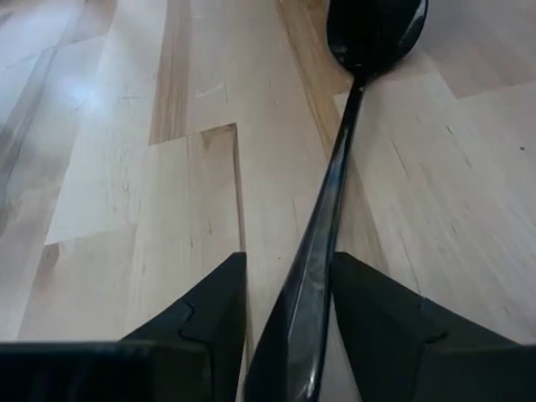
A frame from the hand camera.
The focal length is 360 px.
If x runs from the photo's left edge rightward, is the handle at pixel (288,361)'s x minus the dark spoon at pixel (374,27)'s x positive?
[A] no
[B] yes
A

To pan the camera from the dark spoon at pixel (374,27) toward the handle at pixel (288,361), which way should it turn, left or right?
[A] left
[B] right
A

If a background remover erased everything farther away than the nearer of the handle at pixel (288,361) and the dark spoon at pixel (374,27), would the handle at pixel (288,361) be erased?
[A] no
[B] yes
A

